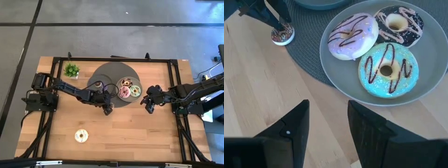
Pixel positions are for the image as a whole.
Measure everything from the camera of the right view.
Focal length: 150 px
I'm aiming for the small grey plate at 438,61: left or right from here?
right
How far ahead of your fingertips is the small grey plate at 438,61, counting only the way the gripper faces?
13.1 cm
